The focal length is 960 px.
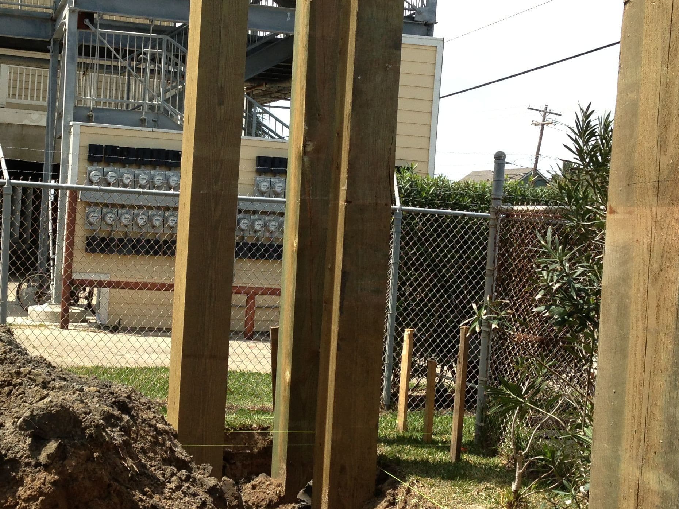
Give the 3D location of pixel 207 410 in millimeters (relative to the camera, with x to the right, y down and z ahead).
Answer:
(-652, 770, 4694)

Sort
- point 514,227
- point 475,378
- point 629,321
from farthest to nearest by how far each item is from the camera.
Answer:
point 475,378, point 514,227, point 629,321

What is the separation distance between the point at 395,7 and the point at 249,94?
59.6 feet

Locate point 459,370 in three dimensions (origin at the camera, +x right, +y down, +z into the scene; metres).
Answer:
(0.76, 0.74, 6.25)

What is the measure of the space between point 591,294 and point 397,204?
3478 mm

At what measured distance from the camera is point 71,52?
14.7 meters

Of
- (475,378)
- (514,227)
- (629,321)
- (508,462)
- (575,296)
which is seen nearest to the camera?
(629,321)

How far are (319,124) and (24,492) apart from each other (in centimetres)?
227

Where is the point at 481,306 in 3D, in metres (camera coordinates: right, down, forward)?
(1.10, 0.40, 7.68)

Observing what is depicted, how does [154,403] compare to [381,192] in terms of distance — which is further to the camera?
[154,403]

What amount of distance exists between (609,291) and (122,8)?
47.6ft

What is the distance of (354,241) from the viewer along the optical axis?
443 cm

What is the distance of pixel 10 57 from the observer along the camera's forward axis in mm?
19297

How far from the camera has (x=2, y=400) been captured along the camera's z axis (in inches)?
145

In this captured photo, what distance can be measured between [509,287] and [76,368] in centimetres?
413

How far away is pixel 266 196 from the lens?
1383 cm

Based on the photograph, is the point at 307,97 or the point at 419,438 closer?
the point at 307,97

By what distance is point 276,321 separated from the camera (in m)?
15.3

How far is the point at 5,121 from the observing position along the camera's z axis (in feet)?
70.7

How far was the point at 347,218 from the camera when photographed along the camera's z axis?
14.4 ft

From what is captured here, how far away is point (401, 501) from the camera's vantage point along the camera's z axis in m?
5.12

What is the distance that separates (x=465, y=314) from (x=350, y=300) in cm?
603

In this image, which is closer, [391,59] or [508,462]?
[391,59]
